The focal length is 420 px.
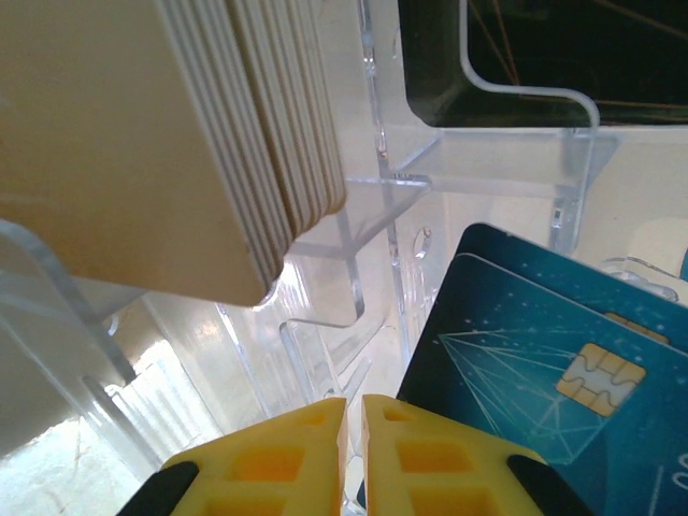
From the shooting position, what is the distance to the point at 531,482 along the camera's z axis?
2.24 inches

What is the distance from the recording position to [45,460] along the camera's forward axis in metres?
0.08

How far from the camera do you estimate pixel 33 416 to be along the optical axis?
7.7 centimetres

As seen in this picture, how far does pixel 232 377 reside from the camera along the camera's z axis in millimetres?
116

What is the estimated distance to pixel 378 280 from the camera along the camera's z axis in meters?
0.17

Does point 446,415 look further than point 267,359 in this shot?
No

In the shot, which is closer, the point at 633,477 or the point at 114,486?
the point at 633,477

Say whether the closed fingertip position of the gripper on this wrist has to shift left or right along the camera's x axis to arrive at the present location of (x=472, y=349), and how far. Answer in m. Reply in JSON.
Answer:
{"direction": "right", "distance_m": 0.020}

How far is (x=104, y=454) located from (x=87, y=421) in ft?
0.03

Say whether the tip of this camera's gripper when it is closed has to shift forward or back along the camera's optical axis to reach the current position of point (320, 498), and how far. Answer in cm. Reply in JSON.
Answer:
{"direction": "back", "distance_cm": 3.9}

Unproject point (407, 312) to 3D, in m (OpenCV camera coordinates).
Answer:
(0.030, 0.026, 0.197)

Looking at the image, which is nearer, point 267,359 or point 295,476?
point 295,476

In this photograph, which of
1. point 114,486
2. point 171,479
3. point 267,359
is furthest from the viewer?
point 267,359

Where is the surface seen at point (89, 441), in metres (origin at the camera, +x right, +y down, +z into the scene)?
(-0.053, 0.038, 0.087)

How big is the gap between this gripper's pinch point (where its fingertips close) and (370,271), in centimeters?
7.6

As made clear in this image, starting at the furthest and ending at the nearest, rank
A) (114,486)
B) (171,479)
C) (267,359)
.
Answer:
(267,359), (114,486), (171,479)

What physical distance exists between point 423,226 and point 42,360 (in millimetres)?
147

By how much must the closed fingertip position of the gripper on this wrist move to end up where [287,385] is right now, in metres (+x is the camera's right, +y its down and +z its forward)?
(-0.020, 0.007, 0.045)

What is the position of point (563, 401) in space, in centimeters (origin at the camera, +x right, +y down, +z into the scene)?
(3.3, 2.2, 6.4)

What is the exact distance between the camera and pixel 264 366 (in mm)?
126

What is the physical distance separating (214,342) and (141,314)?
0.076 ft

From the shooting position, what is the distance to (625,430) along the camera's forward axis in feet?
0.20

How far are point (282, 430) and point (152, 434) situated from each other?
45mm

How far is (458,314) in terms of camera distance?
2.76 inches

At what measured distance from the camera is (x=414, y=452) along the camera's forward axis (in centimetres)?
7.0

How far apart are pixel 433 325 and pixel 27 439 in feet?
0.25
